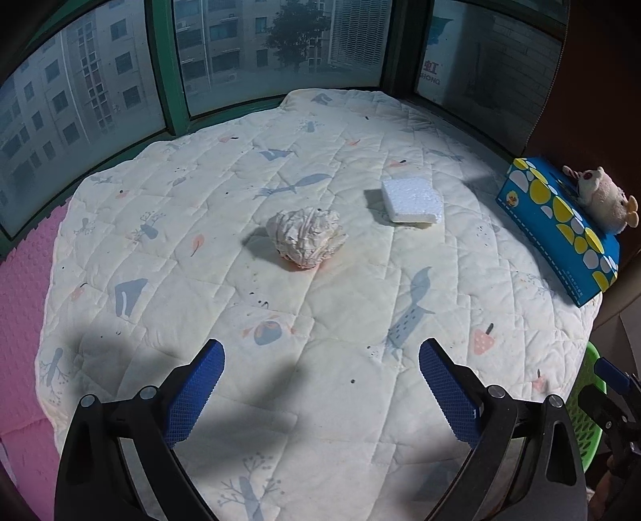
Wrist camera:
Question: If crop_x is updated from the crumpled white paper ball's center x to the white foam block at (412, 200)'s center x, does the crop move toward the right or left?
Answer: right

Question: If you average the pixel positions of the crumpled white paper ball and the white foam block at (412, 200), is the result to the right or left of the white foam block at (412, 200)?
Answer: left

